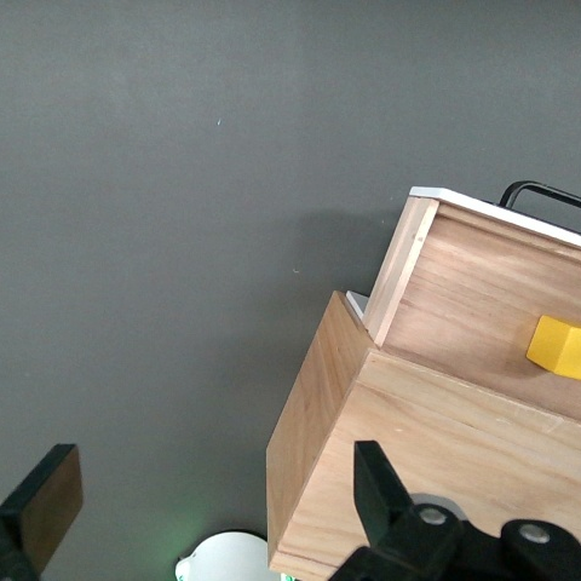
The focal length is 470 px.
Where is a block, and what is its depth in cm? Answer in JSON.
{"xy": [573, 349], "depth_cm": 44.7}
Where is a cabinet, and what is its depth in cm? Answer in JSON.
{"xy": [438, 473], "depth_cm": 43.6}
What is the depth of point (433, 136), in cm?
55.4
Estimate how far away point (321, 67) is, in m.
0.537
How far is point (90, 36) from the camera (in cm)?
53.7
